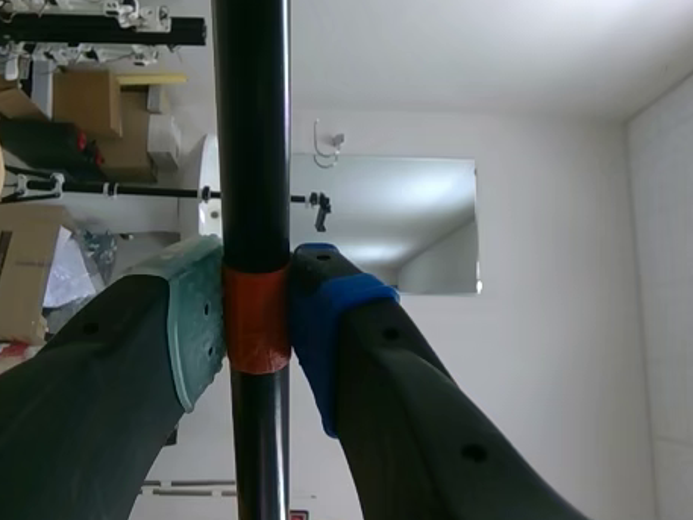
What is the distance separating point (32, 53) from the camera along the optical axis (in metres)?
1.883

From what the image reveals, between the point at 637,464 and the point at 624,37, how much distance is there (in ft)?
5.957

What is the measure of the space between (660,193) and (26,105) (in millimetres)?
2526

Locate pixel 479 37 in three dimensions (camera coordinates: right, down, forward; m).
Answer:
(0.464, -0.780, 2.075)

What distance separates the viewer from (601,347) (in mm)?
2719

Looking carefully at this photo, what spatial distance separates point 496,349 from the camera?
271.1cm

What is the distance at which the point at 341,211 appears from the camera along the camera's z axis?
2.786 m

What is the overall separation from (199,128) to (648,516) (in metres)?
2.639

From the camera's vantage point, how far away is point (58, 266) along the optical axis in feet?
6.790

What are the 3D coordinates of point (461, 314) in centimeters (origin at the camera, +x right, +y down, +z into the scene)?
(51.5, 24.5, 271.7)

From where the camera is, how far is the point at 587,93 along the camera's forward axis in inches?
97.88

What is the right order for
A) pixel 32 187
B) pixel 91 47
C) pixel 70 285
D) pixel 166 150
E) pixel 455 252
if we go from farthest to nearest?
pixel 455 252 → pixel 166 150 → pixel 70 285 → pixel 91 47 → pixel 32 187

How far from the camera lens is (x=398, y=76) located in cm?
238.0

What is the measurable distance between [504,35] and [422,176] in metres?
0.827

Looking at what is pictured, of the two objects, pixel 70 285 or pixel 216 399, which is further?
pixel 216 399

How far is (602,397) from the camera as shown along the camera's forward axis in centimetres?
270.3

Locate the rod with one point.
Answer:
(246,67)

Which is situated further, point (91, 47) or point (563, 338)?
point (563, 338)
